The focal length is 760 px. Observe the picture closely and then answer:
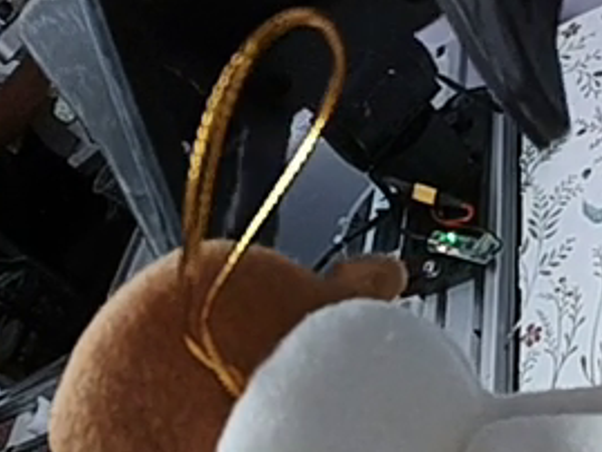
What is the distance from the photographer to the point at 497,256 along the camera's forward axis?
0.491 meters

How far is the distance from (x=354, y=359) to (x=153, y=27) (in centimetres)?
9.3

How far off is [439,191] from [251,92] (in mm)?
379

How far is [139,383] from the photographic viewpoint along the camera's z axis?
0.092 m

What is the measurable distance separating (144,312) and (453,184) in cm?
45.9

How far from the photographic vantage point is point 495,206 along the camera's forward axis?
1.702 feet

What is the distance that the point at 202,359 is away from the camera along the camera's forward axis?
0.095m

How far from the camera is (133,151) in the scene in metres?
0.125

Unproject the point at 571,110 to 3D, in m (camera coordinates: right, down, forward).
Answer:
(0.197, -0.087, 0.533)

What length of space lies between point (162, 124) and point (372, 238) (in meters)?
0.482

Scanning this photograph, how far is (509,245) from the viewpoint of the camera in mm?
499

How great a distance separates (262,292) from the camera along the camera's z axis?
10.2 cm

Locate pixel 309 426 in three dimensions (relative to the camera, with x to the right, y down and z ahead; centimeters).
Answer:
(0.1, 2.3, 8.5)

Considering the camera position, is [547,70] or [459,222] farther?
[459,222]

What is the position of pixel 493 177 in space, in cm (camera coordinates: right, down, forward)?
(13.8, -3.6, 53.8)

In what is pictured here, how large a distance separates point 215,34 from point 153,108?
0.039 meters

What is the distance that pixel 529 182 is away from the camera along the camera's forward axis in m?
0.517

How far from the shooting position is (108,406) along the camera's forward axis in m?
0.091

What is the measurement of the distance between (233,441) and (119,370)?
1.8 cm
